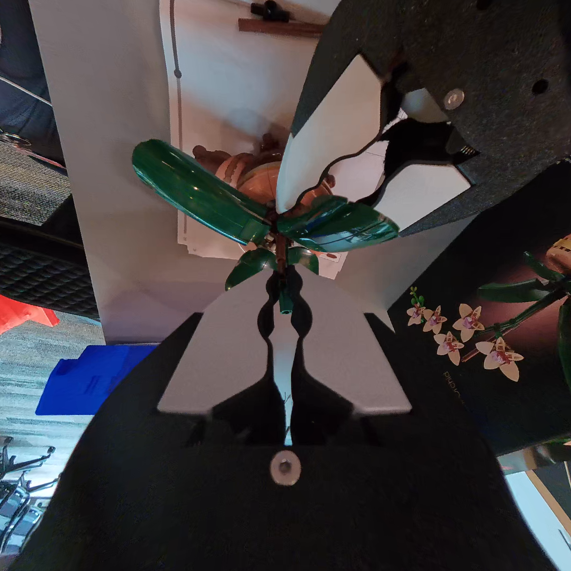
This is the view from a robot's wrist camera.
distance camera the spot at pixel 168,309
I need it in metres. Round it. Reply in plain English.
The spot at pixel 168,309 is at a depth of 0.35 m.
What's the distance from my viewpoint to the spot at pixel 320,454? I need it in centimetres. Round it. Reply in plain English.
The spot at pixel 320,454 has a depth from the camera of 5 cm.
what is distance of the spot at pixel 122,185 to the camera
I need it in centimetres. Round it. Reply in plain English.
The spot at pixel 122,185 has a depth from the camera of 23 cm.
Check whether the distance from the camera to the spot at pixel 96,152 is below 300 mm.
yes
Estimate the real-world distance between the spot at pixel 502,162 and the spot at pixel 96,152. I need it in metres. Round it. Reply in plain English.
Straight-line distance, the spot at pixel 502,162 to the spot at pixel 96,152: 0.27 m.
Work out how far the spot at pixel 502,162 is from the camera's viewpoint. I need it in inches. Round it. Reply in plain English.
Seen from the camera, the spot at pixel 502,162 lies at a depth of 4 in.
